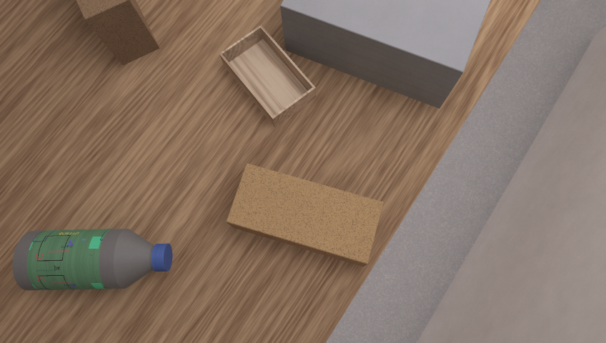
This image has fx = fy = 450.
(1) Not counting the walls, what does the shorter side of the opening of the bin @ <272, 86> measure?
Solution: 60 mm
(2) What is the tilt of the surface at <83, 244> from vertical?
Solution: 68°
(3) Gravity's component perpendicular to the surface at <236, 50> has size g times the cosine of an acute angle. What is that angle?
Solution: 90°
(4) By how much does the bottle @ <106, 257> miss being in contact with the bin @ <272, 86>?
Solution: 185 mm
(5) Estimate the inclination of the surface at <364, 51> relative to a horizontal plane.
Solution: 90°
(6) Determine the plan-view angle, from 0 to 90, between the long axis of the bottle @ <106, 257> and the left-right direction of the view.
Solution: 1°
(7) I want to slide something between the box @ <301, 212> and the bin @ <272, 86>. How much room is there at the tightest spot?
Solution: 64 mm
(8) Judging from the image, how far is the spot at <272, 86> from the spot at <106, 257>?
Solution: 280 mm
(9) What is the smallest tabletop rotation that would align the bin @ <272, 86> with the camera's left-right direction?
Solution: 52°
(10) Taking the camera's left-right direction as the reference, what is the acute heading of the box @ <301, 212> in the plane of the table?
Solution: 17°
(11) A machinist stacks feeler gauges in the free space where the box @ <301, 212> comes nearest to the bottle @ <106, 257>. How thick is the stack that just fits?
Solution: 68 mm
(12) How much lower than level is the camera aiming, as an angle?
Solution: 74°
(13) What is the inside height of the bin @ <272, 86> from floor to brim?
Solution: 26 mm
